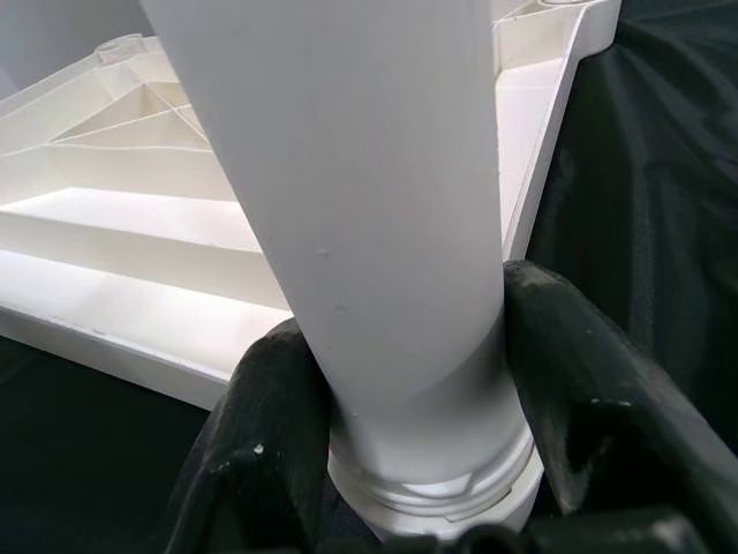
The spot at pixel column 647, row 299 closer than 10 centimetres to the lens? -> No
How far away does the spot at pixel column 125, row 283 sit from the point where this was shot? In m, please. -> 0.208
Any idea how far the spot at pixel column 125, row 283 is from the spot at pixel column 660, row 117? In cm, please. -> 30.2
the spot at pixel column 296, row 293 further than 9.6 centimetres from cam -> No
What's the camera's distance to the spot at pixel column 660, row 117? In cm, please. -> 27.2
